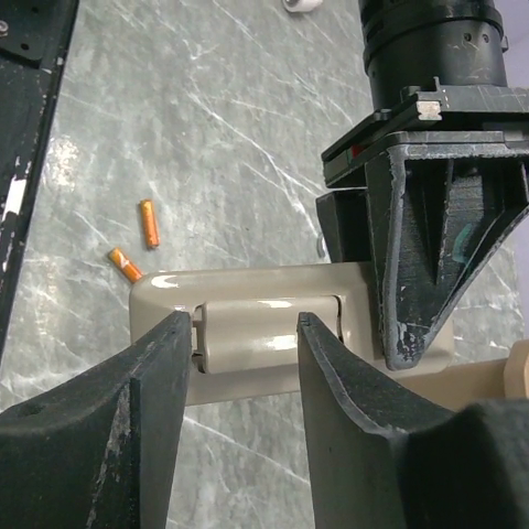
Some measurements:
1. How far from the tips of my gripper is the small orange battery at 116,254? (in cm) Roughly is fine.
Roughly 28 cm
